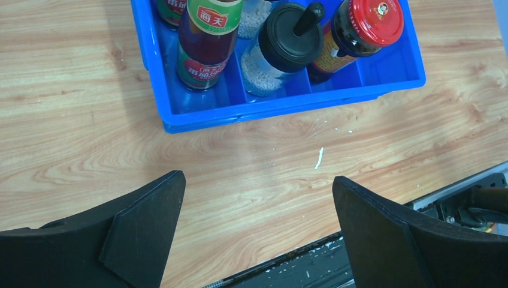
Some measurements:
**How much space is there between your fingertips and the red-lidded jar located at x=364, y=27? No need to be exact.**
Right now, the red-lidded jar located at x=364, y=27 is 19cm from the gripper tips.

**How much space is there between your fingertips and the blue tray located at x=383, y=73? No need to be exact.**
Right now, the blue tray located at x=383, y=73 is 34cm from the gripper tips.

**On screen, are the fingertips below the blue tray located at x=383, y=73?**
Yes.

